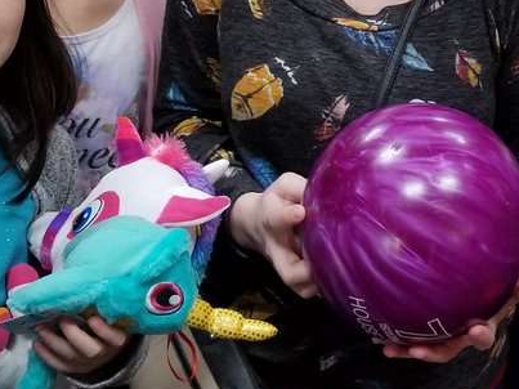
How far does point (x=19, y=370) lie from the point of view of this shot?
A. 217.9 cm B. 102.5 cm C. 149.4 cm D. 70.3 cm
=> C
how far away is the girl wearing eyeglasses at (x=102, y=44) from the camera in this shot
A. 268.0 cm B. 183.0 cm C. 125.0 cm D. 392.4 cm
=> B
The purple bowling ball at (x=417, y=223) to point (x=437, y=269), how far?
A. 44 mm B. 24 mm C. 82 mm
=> A
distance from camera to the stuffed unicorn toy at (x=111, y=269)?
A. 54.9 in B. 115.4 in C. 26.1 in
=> A
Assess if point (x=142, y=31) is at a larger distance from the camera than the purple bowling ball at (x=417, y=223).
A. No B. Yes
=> B
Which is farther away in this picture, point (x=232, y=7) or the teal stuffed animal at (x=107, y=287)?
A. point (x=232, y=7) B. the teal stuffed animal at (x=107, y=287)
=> A
